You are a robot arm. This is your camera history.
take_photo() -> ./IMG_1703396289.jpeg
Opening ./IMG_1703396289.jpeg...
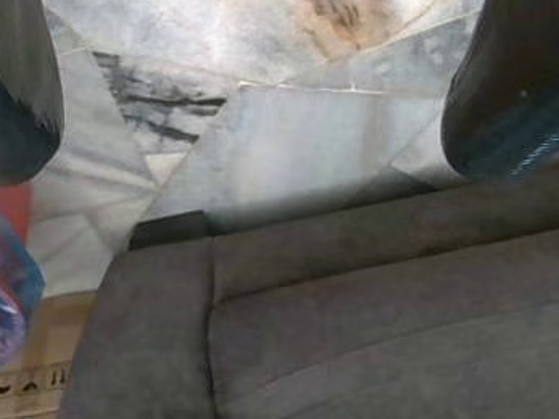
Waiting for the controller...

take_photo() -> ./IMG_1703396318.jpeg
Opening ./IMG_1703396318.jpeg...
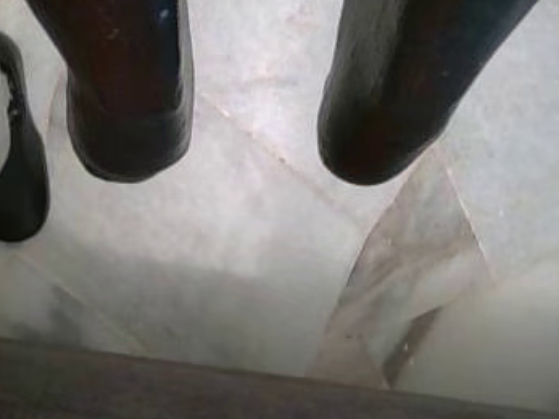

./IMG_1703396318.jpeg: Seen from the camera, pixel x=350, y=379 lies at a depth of 67.1 centimetres.
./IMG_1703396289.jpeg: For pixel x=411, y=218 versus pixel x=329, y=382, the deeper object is pixel x=411, y=218.
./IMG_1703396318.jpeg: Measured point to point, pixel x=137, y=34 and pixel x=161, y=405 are 26.2 centimetres apart.
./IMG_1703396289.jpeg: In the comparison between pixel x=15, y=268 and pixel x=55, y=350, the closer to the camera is pixel x=15, y=268.
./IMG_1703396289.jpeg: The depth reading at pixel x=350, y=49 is 87.8 centimetres.
